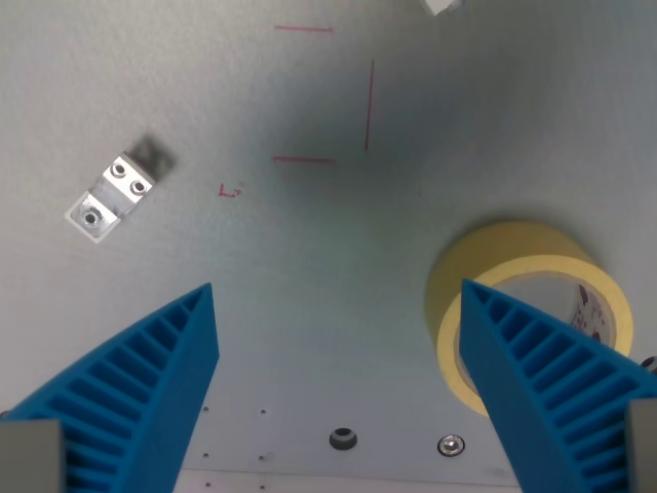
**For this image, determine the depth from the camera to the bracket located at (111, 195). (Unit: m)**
Approx. 0.309 metres.

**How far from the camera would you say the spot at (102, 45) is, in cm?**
Approx. 30.6 centimetres.

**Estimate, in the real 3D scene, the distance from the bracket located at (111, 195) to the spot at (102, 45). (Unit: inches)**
Approx. 2.9 inches.

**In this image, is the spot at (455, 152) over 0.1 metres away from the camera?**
Yes.

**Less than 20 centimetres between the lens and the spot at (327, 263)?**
No.

